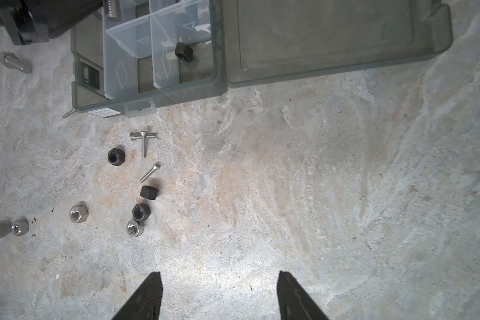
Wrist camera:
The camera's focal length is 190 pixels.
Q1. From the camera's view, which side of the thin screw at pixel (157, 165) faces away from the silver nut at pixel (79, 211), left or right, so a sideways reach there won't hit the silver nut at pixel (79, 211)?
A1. right

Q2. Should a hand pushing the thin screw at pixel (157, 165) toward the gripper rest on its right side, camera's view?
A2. no

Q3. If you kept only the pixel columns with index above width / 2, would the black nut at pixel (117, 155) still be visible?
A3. no

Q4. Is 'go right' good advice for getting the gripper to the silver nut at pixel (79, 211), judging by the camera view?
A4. no

